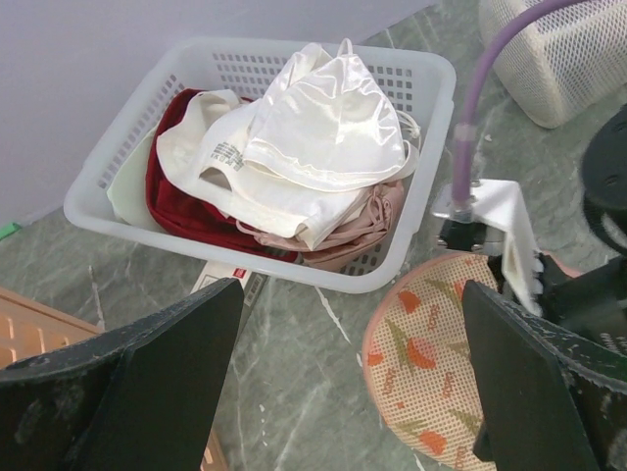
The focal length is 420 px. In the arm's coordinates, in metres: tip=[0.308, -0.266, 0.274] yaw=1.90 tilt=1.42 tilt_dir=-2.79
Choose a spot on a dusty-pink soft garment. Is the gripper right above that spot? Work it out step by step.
Dusty-pink soft garment: at (361, 233)
Going straight down, the gripper lands at: (403, 396)
Offset right in the picture ~ -0.033 m
Offset up in the picture ~ 0.145 m
Picture right, in the arm's axes = (cos(yaw), sin(yaw)) = (cos(1.90), sin(1.90)) = (-0.323, 0.946)
Picture up, in the arm's axes = (-sin(yaw), cos(yaw)) = (-0.946, -0.323)
Move = offset right * picture right + offset up * picture up = -0.033 * (-0.323, 0.946) + 0.145 * (-0.946, -0.323) = (-0.127, -0.078) m
New position = tip + move = (0.308, -0.266) + (-0.127, -0.078) = (0.181, -0.344) m
Length of the move = sqrt((-0.127)**2 + (-0.078)**2) = 0.149 m
Lined up (within 0.02 m)? 0.149 >= 0.02, so no
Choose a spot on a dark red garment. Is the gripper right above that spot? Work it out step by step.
Dark red garment: at (188, 216)
Going straight down, the gripper lands at: (403, 396)
Offset right in the picture ~ -0.227 m
Offset up in the picture ~ 0.190 m
Picture right, in the arm's axes = (cos(yaw), sin(yaw)) = (cos(1.90), sin(1.90)) = (-0.323, 0.946)
Picture up, in the arm's axes = (-sin(yaw), cos(yaw)) = (-0.946, -0.323)
Move = offset right * picture right + offset up * picture up = -0.227 * (-0.323, 0.946) + 0.190 * (-0.946, -0.323) = (-0.106, -0.276) m
New position = tip + move = (0.308, -0.266) + (-0.106, -0.276) = (0.202, -0.542) m
Length of the move = sqrt((-0.106)**2 + (-0.276)**2) = 0.296 m
Lined up (within 0.02 m)? 0.296 >= 0.02, so no
